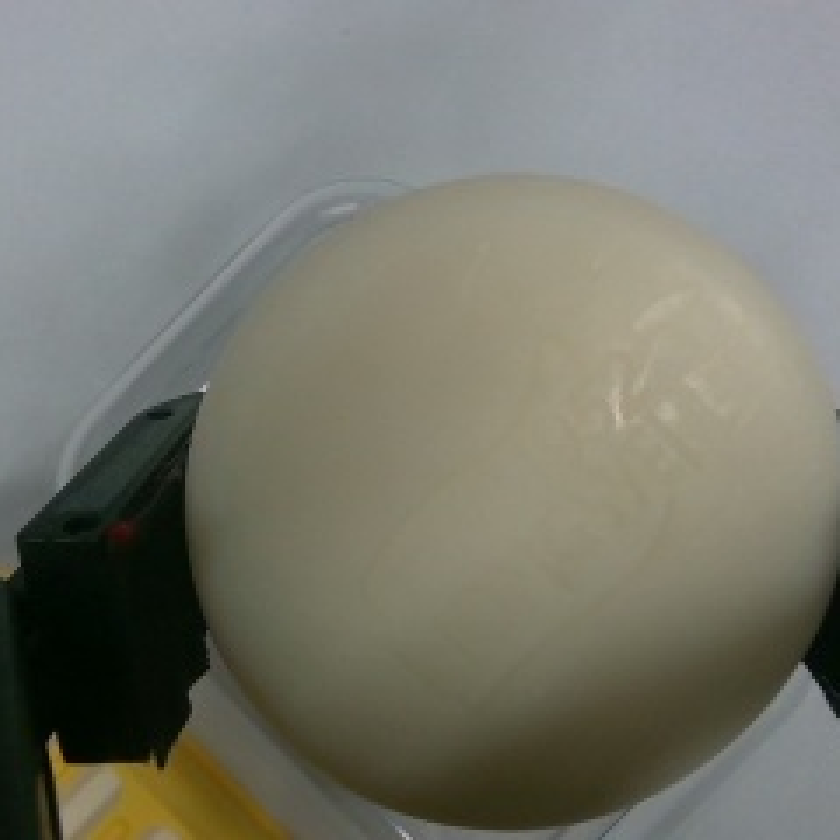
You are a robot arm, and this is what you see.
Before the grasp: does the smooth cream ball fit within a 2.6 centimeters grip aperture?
Nope
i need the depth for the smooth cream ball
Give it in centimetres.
~6.9 centimeters
